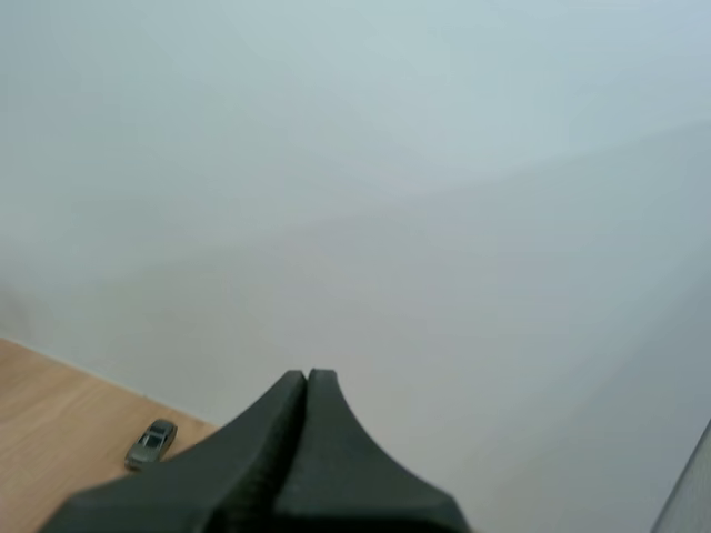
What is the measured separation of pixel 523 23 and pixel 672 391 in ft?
1.408

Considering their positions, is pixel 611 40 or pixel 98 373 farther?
pixel 98 373

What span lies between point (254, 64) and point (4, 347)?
41.2 cm

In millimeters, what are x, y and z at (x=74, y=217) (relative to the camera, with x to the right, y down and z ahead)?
(-310, -59, 467)

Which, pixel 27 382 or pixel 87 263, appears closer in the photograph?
pixel 27 382

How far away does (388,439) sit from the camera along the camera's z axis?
494 millimetres

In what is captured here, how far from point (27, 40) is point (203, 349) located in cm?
36.9

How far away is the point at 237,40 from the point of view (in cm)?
43.6

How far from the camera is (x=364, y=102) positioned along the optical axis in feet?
1.456

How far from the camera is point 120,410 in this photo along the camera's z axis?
450 mm

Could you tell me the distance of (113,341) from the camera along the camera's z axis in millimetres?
484

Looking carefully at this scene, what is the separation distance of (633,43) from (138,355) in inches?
24.55

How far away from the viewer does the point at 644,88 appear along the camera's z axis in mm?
436

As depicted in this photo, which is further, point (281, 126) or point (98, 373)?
point (98, 373)

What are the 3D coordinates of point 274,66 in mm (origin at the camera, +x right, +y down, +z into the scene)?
(-85, -211, 440)

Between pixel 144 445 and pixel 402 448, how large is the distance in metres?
0.272

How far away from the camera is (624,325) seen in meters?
0.468

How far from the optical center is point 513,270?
1.523 feet

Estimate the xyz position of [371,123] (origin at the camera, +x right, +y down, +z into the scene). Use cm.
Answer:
(1.4, -15.3, 44.7)

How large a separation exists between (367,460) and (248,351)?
0.438 meters

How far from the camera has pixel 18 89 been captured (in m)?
0.448
